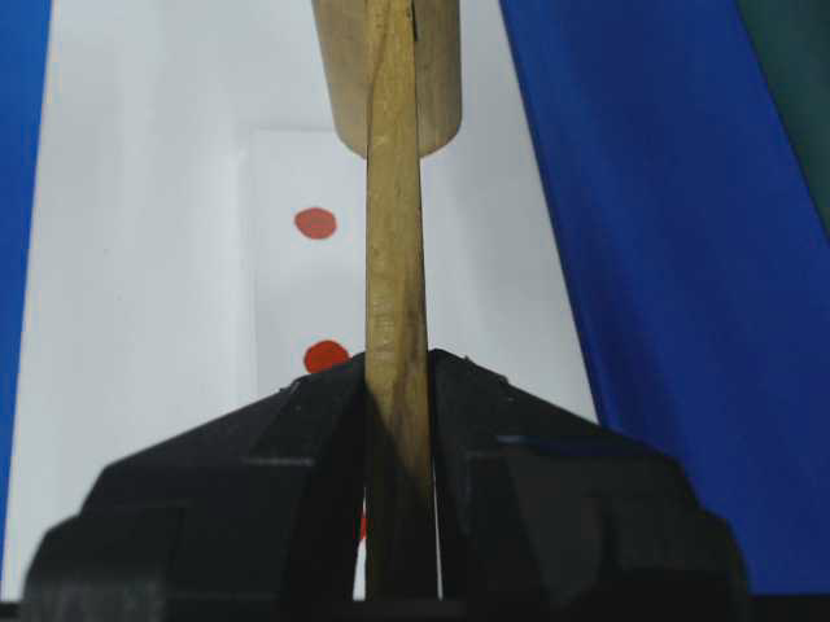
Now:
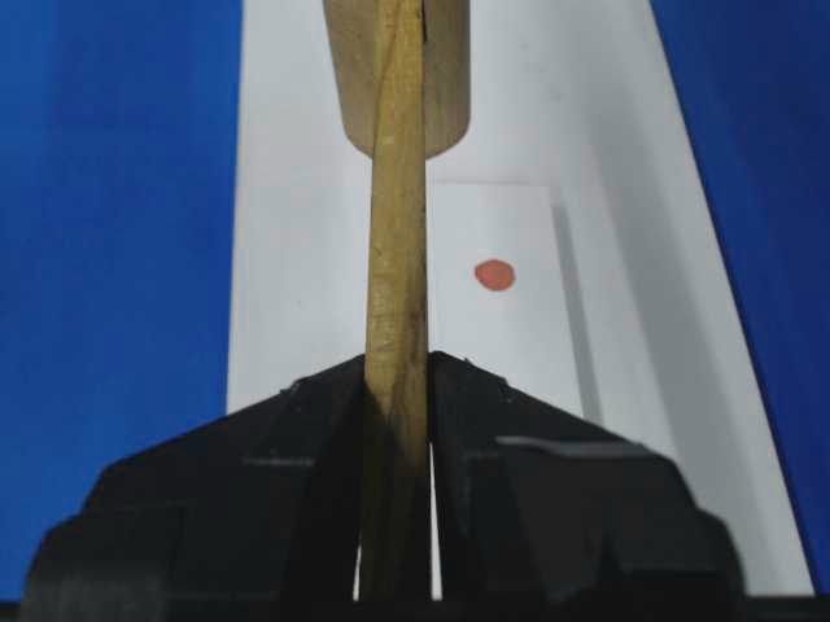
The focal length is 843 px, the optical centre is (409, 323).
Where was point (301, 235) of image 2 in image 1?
[104, 180]
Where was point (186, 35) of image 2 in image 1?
out of view
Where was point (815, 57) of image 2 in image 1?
[635, 19]
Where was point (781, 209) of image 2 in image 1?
[598, 163]
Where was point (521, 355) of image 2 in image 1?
[332, 303]
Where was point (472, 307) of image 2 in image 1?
[283, 255]
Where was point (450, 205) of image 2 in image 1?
[264, 151]
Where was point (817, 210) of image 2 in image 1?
[632, 165]
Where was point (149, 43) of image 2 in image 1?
out of view
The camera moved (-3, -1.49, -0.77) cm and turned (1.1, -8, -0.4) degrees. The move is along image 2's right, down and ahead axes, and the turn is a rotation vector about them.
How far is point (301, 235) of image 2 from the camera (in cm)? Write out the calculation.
Same point in image 1: (104, 180)
Lens distortion: small
Without the rotation = (104, 180) rotated by (-1.1, 8, 0.4) degrees = (233, 200)
Disparity in x = 233 - 301 = -68 px
Pixels from centre = 233 - 409 = -176 px
Depth = (focal length * move right - pixels from centre * move ahead) / disparity = (843 * (-3) - (-176) * (-0.77)) / (-68) = (-2529 - 135.52) / (-68) = -2664.52 / (-68) = 39.2 cm
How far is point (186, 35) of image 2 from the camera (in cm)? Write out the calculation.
Same point in image 1: out of view, so can't triangulate
Depth ≈ 45.2 cm
